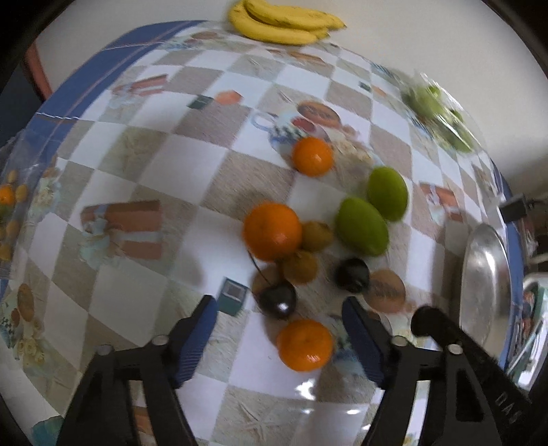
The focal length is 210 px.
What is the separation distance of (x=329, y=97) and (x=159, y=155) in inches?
8.39

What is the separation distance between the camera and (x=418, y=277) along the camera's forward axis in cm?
18.2

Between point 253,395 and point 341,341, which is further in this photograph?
point 341,341

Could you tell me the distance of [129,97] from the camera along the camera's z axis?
17.3 centimetres

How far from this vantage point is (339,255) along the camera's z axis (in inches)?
6.73

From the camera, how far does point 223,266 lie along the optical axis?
0.497 feet

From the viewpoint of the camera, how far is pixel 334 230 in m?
0.176

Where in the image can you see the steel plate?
(486, 285)

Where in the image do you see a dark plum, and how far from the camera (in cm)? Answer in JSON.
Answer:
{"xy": [278, 302], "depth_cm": 13.6}

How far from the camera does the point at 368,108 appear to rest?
22.8 cm

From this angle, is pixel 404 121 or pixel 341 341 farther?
pixel 404 121

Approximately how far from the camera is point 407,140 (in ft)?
0.751

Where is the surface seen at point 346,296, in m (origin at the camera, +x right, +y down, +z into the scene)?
(0.057, 0.045, 0.164)

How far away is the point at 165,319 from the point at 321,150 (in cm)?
18.1

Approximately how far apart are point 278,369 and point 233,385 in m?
0.037

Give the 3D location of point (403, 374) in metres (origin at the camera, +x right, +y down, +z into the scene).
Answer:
(0.044, 0.046, 0.052)

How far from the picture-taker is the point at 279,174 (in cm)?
17.9

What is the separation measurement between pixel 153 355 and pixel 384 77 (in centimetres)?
49.5

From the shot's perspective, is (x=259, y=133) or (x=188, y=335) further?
(x=259, y=133)
